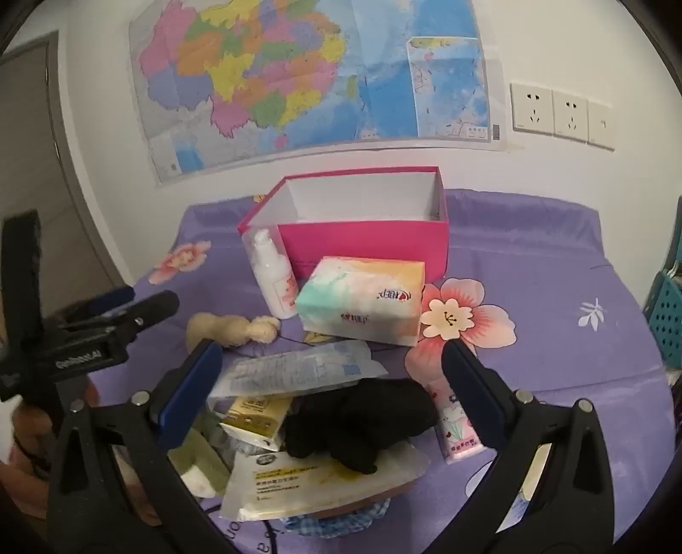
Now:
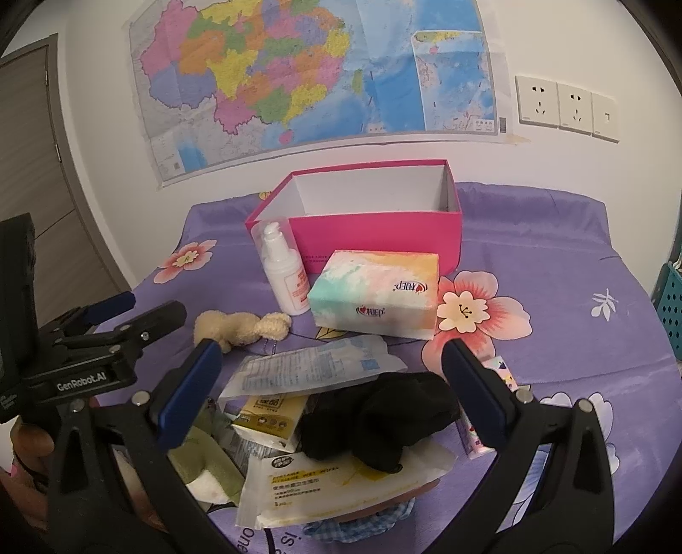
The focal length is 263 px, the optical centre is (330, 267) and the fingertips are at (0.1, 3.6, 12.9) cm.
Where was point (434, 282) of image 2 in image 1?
[418, 290]
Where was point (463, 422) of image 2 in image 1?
[440, 428]
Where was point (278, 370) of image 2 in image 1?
[265, 372]
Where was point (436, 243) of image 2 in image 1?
[423, 250]
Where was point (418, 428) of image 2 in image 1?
[394, 433]
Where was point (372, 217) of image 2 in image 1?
[359, 226]
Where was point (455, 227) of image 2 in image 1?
[443, 235]
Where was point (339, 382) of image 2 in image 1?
[321, 386]
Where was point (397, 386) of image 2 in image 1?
[375, 391]
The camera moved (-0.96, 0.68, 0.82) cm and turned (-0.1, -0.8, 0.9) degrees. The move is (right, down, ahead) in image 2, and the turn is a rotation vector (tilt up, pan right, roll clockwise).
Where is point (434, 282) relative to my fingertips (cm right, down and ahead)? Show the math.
Same point in image 1: (418, 290)
Lens distortion: too large to triangulate
Depth by eye: about 23.6 cm
Right of the camera: about 9.9 cm
Down from the camera: about 1.4 cm
Offset = (right, down, depth) - fingertips = (9.9, 1.4, 23.6) - (0.1, 3.6, 12.9) = (9.8, -2.2, 10.7) cm
Between the fingers? no
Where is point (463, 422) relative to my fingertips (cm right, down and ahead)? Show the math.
Same point in image 1: (440, 428)
Lens distortion: too large to triangulate
Depth by eye: about 16.0 cm
Right of the camera: about 10.4 cm
Down from the camera: about 12.2 cm
Offset = (right, down, depth) - fingertips = (10.4, 12.2, 16.0) - (0.1, 3.6, 12.9) = (10.3, 8.6, 3.1) cm
Between the fingers? no
